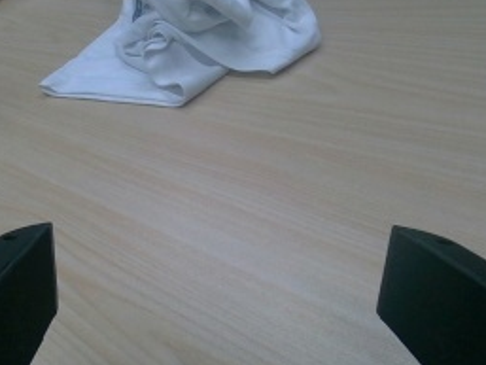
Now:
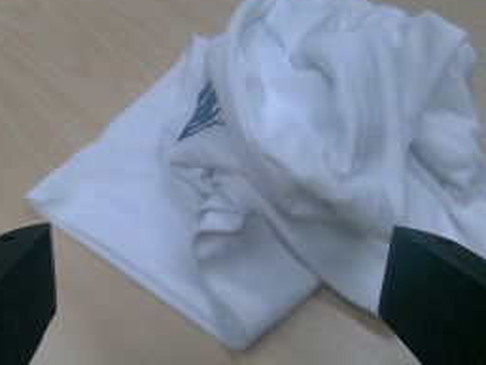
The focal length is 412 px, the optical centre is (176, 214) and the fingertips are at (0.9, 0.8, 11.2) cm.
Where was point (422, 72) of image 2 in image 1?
out of view
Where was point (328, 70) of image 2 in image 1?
out of view
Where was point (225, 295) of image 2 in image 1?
[168, 83]
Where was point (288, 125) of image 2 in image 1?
out of view
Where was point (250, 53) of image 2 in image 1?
out of view
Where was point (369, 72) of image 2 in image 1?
out of view
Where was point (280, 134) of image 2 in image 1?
out of view
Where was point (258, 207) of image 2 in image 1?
[175, 34]
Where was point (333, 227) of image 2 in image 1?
[220, 36]
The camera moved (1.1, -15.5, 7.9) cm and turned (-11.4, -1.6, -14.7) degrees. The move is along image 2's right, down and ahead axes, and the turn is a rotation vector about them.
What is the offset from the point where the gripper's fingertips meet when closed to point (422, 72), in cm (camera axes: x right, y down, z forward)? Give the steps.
In image 1: out of view, so can't triangulate
Depth by eye: about 15.3 cm
Right of the camera: about 9.3 cm
Down from the camera: about -5.3 cm
From the fingertips = (right, down, depth) - fingertips = (9.3, -5.3, 15.3) - (0.9, 0.8, 11.2) = (8.4, -6.1, 4.1) cm
Between the fingers? no
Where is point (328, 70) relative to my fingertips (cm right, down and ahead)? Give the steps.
In image 1: out of view, so can't triangulate
Depth by eye: about 14.4 cm
Right of the camera = (x - centre x) * depth / focal length = (328 - 176) * 14.4 / 412 = 5.3 cm
Down from the camera = (y - centre y) * depth / focal length = (70 - 214) * 14.4 / 412 = -5.0 cm
From the fingertips = (right, down, depth) - fingertips = (5.3, -5.0, 14.4) - (0.9, 0.8, 11.2) = (4.4, -5.8, 3.2) cm
Between the fingers? no
